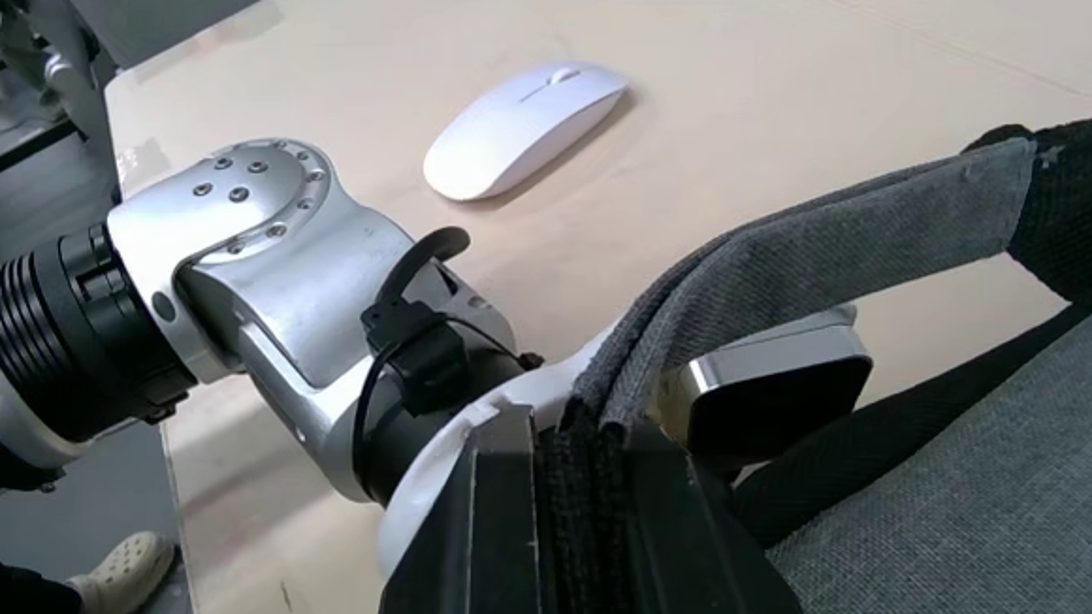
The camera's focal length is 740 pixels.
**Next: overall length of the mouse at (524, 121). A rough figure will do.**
around 10 cm

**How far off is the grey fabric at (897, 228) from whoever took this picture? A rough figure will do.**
Roughly 11 cm from the viewpoint.

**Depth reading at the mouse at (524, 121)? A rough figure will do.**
Close to 35 cm.

